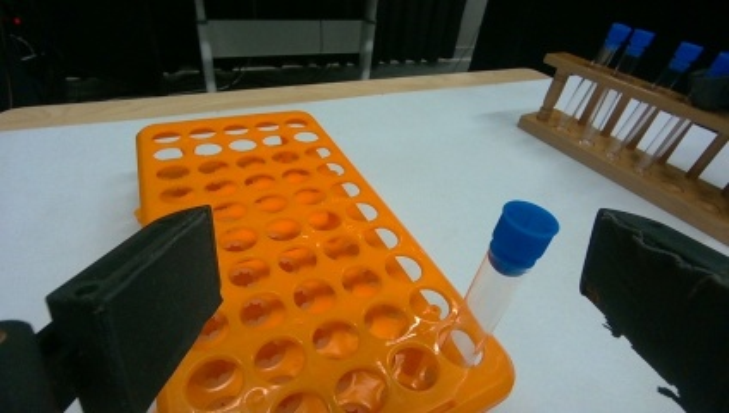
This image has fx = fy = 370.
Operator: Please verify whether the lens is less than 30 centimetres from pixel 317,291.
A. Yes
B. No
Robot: A.
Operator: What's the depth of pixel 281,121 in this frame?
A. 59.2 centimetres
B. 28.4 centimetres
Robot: B.
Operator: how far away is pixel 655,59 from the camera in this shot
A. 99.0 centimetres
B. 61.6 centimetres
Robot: A.
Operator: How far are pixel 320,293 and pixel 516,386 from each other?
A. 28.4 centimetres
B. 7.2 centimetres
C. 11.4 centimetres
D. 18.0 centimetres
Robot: C.
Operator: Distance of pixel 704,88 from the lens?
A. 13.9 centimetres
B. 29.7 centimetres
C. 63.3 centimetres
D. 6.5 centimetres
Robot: B.
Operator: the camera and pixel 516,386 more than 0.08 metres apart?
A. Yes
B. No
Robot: A.
